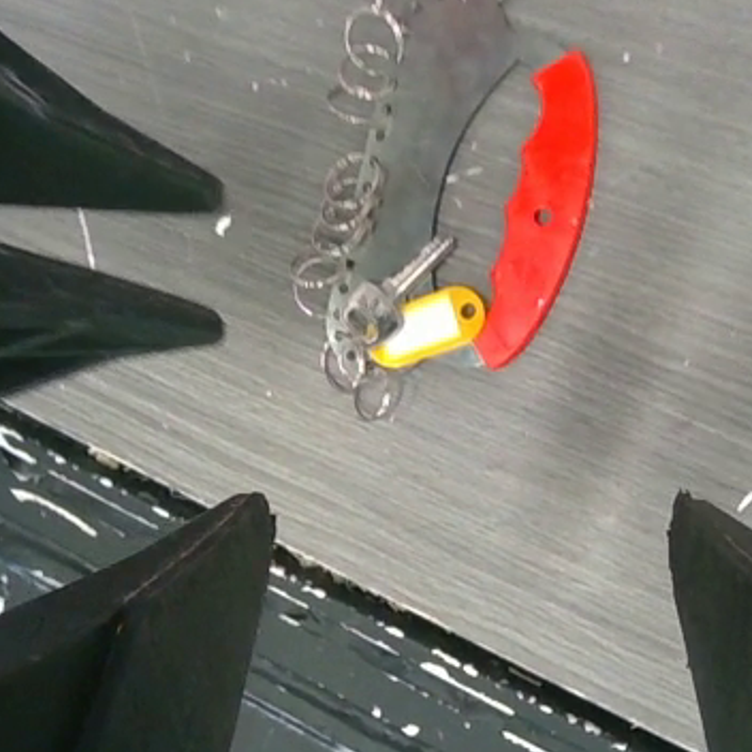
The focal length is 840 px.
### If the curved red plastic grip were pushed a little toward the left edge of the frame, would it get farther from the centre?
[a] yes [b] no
[b] no

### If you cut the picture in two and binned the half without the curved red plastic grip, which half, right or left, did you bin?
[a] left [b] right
[a] left

